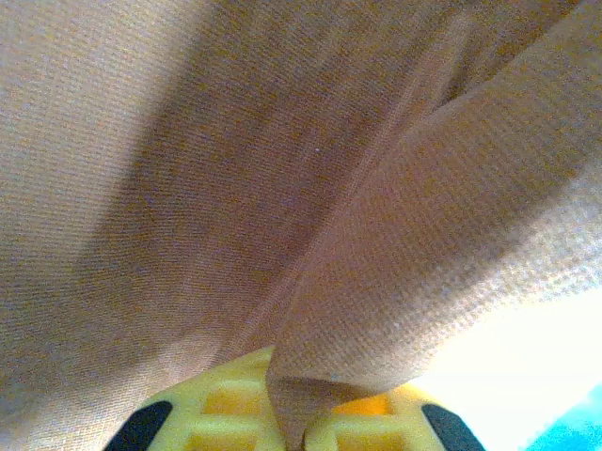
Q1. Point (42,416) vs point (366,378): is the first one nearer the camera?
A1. No.

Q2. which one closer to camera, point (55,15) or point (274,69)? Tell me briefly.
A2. point (55,15)

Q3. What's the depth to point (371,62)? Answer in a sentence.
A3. It's roughly 9.3cm from the lens.

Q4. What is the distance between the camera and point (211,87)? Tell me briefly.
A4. Estimated at 8.0cm.

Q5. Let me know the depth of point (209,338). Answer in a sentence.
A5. I'd say 10.9cm.

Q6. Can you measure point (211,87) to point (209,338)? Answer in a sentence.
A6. It comes to 7.0cm.

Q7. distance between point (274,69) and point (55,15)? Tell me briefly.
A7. Best guess: 4.2cm.

